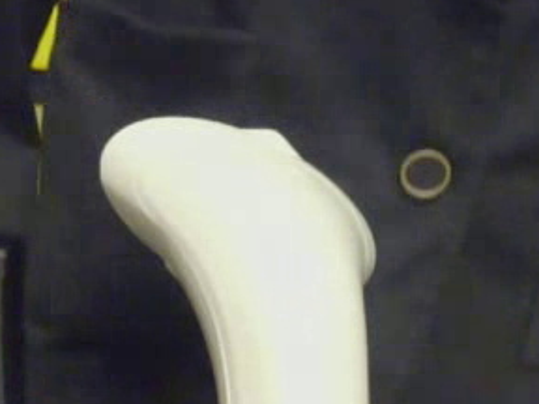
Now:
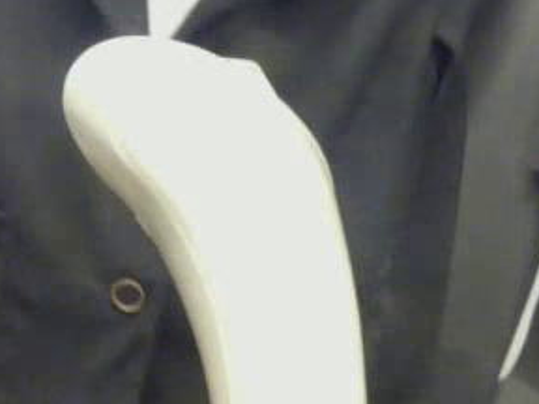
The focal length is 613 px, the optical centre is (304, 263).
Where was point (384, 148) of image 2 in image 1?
out of view
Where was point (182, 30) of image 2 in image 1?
out of view
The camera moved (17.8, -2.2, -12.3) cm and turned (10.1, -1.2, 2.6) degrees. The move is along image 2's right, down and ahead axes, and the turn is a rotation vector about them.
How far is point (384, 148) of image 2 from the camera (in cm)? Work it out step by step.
Match in image 1: out of view, so can't triangulate
Depth ≈ 43.6 cm
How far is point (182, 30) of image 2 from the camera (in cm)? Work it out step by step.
Match in image 1: out of view, so can't triangulate
Depth ≈ 37.3 cm
